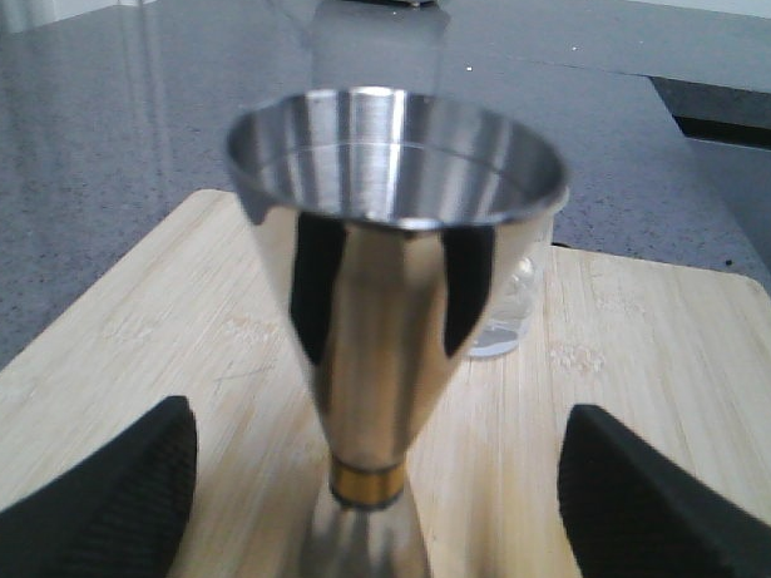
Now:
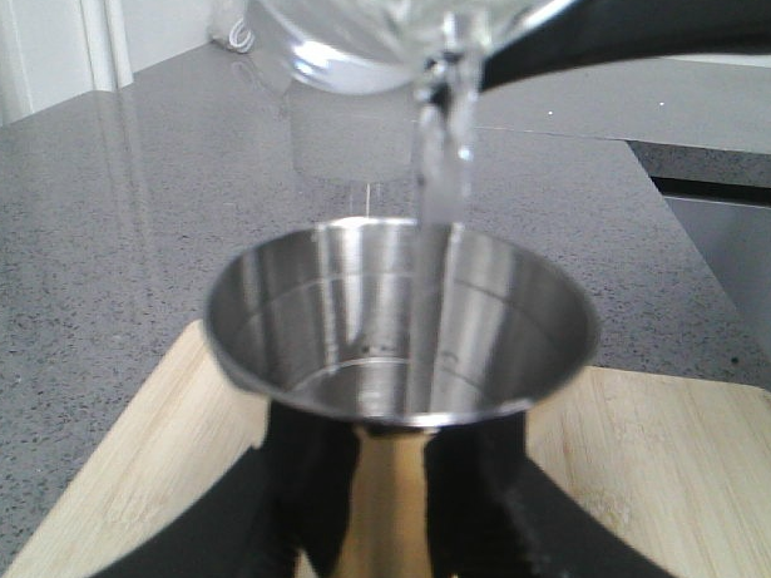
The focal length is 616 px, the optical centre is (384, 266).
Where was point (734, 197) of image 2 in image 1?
[755, 140]
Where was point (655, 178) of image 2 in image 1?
[676, 117]
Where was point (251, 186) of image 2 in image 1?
[265, 93]
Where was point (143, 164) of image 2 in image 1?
[160, 69]
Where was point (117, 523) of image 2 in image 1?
[112, 336]
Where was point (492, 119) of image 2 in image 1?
[513, 50]
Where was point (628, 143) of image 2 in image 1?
[650, 79]
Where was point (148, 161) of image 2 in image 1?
[165, 66]
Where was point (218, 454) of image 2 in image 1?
[212, 293]
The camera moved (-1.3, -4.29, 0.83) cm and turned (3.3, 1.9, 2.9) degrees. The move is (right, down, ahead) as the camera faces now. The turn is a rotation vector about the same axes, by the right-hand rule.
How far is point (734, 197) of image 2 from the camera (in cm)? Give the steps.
Match in image 1: (755, 140)
Lens distortion: small
Corrected for the turn = (755, 140) rotated by (-3.3, -1.9, -2.9) degrees = (718, 161)
Disparity in y = 161 - 197 = -36 px
Pixels from centre = 161 - 266 = -105 px
Depth = (focal length × move down - pixels from centre × move ahead) / disparity = (616 × (-4.29) - (-105) × 0.83) / (-36) = (-2642.64 - (-87.15)) / (-36) = -2555.49 / (-36) = 71.0 cm
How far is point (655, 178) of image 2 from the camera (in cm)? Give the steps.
Match in image 1: (676, 117)
Lens distortion: small
Corrected for the turn = (676, 117) rotated by (-3.3, -1.9, -2.9) degrees = (641, 142)
Disparity in y = 142 - 178 = -36 px
Pixels from centre = 142 - 266 = -124 px
Depth = (focal length × move down - pixels from centre × move ahead) / disparity = (616 × (-4.29) - (-124) × 0.83) / (-36) = (-2642.64 - (-102.92)) / (-36) = -2539.72 / (-36) = 70.5 cm
